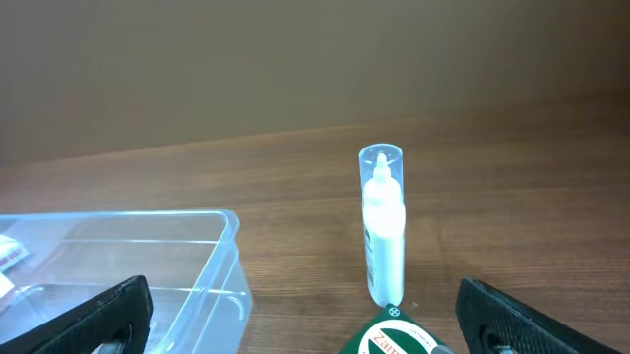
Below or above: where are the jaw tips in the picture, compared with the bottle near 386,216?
The jaw tips appear below the bottle near 386,216 in the picture.

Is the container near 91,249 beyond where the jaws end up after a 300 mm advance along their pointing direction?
No

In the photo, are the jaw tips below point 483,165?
Yes.

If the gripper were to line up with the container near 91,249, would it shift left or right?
For the container near 91,249, it's left.

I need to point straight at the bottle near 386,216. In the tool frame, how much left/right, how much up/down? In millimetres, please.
Aligning the claw with the bottle near 386,216 in the end effector's frame takes 49 mm right and 43 mm down.

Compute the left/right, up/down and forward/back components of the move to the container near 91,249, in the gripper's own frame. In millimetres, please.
Shift 221 mm left, 126 mm down and 183 mm forward.

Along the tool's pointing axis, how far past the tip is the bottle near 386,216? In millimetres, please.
Estimated 113 mm.

